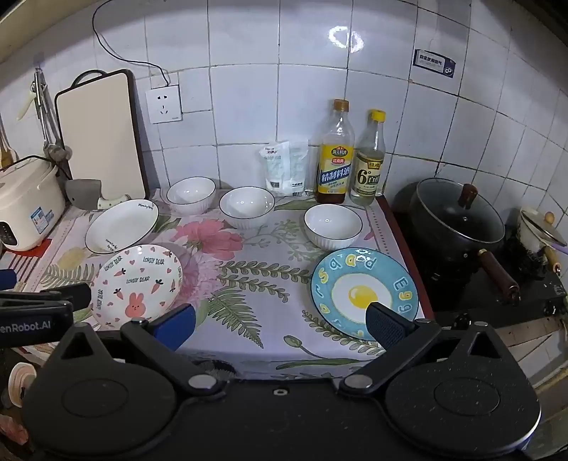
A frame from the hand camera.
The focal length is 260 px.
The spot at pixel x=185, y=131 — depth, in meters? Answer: 0.588 m
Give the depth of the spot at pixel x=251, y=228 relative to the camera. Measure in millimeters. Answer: 551 mm
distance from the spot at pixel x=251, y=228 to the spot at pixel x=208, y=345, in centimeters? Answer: 26.0 cm
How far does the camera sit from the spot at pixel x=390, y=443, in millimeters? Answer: 37 mm
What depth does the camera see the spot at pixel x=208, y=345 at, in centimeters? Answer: 39.0 cm
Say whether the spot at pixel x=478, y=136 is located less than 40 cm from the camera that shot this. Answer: no
